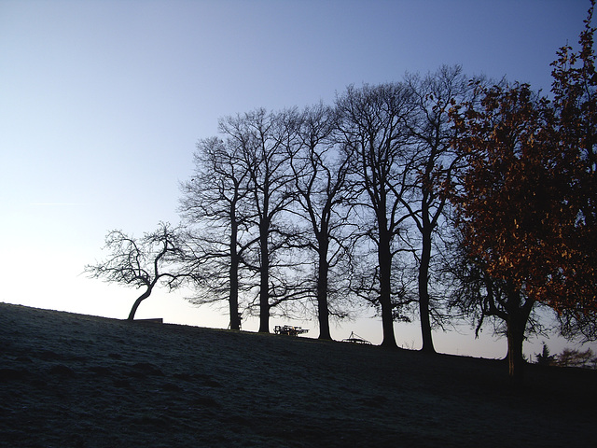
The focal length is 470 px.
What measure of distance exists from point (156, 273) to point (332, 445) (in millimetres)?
20951

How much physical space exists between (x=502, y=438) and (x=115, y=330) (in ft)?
40.4

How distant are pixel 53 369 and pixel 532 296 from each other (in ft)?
44.1

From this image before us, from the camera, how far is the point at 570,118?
14.0 m

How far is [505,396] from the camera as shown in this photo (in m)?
16.0

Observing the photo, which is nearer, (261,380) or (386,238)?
(261,380)

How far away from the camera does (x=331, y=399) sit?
11297 mm

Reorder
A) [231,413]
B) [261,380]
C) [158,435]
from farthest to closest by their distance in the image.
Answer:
[261,380] > [231,413] > [158,435]

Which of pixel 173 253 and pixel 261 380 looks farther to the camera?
pixel 173 253

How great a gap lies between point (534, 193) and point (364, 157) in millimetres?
16714

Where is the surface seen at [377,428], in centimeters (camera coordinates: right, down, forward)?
(148, 385, 888)

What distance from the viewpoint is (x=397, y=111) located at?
28750 millimetres

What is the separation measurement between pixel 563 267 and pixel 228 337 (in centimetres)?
1312

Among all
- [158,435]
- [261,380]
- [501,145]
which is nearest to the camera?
[158,435]

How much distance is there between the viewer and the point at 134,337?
15.3 meters

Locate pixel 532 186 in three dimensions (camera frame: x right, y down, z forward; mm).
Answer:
(6563, -1061, 13258)

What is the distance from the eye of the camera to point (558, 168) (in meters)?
13.5

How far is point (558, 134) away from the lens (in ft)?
45.8

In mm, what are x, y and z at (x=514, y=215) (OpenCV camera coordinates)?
(6130, -252, 13398)

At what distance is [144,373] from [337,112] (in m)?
23.6

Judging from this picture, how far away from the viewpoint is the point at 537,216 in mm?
13117

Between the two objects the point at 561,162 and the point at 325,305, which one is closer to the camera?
the point at 561,162

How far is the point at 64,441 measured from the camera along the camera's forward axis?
6.14m
